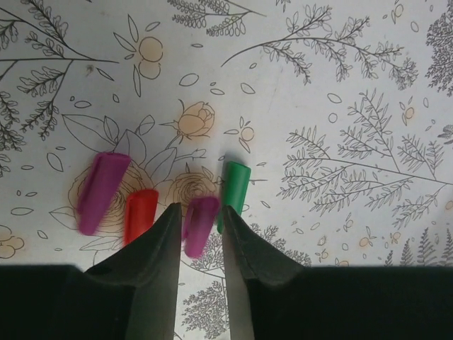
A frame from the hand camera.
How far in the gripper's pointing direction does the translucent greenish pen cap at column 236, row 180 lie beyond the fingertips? That'd be 0.7 in.
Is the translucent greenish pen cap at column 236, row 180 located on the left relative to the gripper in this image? No.
